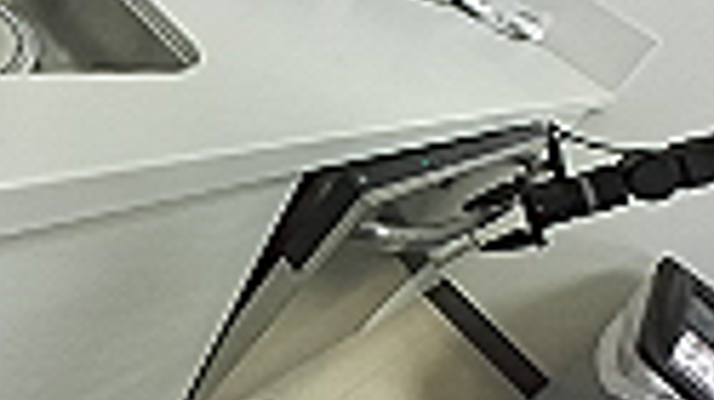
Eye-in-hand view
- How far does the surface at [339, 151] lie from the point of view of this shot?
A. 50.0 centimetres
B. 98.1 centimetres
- A
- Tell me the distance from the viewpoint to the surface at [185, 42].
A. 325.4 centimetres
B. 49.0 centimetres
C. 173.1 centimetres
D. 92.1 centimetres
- B
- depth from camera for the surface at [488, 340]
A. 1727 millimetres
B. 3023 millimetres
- A
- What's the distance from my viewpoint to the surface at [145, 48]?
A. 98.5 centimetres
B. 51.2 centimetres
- B
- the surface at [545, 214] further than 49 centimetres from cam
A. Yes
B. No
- A
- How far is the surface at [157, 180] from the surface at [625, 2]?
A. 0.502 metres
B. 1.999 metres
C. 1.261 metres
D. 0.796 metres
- C
